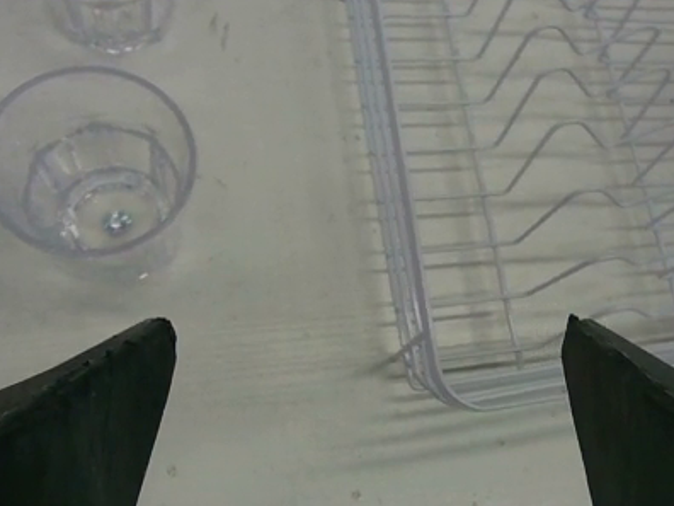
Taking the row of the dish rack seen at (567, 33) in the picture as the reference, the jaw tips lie below it.
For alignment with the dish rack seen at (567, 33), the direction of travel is right.
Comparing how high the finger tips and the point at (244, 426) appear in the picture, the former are higher.
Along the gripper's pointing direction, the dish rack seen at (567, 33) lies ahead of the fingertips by 340 millimeters.
